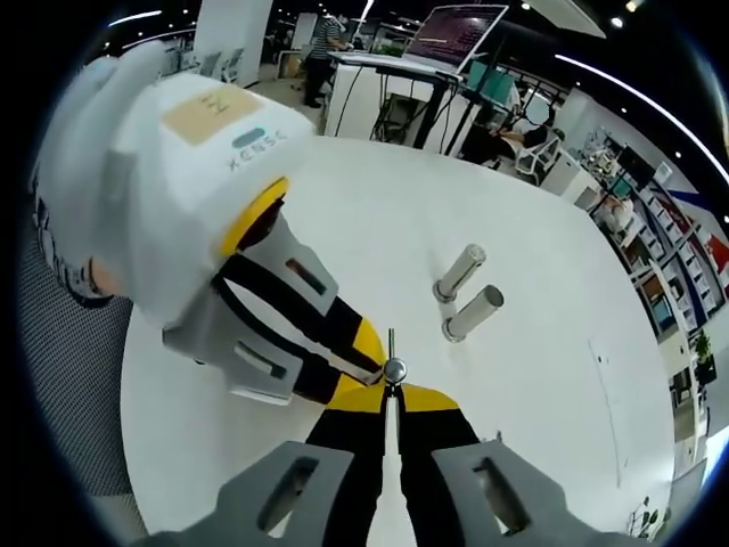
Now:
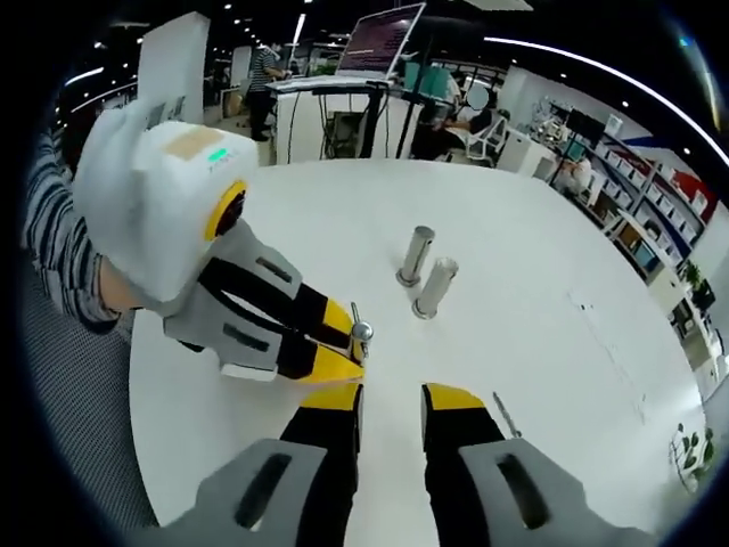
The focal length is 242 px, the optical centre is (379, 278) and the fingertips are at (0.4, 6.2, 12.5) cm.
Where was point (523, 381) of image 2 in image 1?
[528, 423]
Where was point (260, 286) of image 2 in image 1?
[287, 295]
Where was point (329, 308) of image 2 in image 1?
[362, 330]
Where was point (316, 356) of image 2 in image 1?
[337, 386]
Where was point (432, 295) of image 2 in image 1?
[467, 319]
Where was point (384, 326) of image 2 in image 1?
[414, 349]
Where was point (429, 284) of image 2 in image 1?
[469, 307]
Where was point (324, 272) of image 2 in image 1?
[357, 269]
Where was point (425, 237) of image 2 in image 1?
[475, 258]
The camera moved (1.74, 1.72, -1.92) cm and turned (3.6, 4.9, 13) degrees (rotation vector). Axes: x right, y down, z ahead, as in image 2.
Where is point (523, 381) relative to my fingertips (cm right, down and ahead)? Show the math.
Same point in image 1: (528, 423)
Lens distortion: too large to triangulate
Depth by eye ≈ 19.3 cm
Right of the camera ≈ 14.3 cm
Down from the camera ≈ 10.2 cm
From the fingertips = (right, down, depth) - fingertips = (14.3, 10.2, 19.3) - (0.4, 6.2, 12.5) = (13.9, 4.0, 6.8) cm
Between the fingers? no
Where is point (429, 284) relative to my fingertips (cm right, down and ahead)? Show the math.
Same point in image 1: (469, 307)
Lens distortion: too large to triangulate
Depth by eye ≈ 20.4 cm
Right of the camera = (x - centre x) · depth / focal length = (429 - 379) · 20.4 / 242 = 4.2 cm
Down from the camera = (y - centre y) · depth / focal length = (284 - 278) · 20.4 / 242 = 0.5 cm
From the fingertips = (right, down, depth) - fingertips = (4.2, 0.5, 20.4) - (0.4, 6.2, 12.5) = (3.8, -5.7, 7.9) cm
Between the fingers? no
